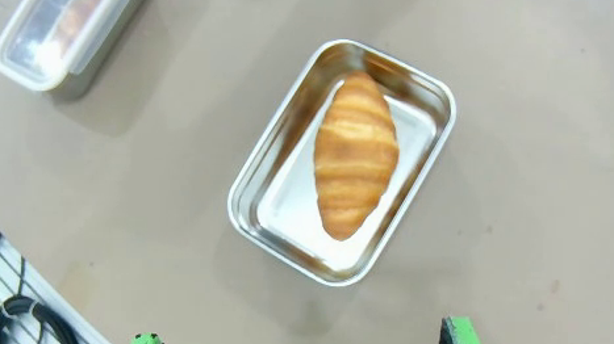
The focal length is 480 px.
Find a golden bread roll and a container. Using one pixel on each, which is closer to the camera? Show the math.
Golden bread roll: at (356, 151), depth ≈ 37.2 cm
Container: at (272, 202), depth ≈ 42.9 cm
Depths: 37.2 < 42.9
Closer to the camera: golden bread roll
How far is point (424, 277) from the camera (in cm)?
40.0
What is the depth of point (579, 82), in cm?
38.7
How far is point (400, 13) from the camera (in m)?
0.43
